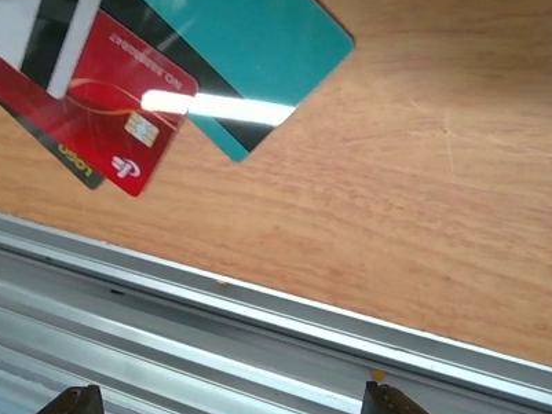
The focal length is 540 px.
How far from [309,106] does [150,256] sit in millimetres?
91

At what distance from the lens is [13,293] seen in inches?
9.71

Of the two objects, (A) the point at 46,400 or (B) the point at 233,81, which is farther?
(A) the point at 46,400

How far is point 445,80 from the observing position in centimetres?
14.5

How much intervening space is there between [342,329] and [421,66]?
0.375ft

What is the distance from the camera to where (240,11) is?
152mm

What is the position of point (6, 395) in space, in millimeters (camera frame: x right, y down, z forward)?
(-151, 106, 287)

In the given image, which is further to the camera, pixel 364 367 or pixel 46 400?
pixel 46 400

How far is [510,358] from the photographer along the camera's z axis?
0.19 m

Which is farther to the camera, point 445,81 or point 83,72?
point 83,72

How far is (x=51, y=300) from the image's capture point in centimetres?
24.1

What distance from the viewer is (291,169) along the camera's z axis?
0.17 m

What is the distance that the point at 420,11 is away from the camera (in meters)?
0.14

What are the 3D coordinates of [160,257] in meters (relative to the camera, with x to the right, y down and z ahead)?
(-0.045, 0.020, 0.208)

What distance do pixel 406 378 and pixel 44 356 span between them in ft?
0.58

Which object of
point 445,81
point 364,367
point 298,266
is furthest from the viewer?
point 364,367

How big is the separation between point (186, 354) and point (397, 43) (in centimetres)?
15.0

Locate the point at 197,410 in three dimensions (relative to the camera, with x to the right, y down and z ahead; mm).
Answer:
(-36, 94, 244)

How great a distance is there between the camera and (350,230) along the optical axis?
17.5 centimetres

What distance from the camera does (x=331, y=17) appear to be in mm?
146

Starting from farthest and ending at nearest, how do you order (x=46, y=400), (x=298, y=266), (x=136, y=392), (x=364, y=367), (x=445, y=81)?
(x=46, y=400), (x=136, y=392), (x=364, y=367), (x=298, y=266), (x=445, y=81)

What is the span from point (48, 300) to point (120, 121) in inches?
4.24

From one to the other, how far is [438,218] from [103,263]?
0.503 feet
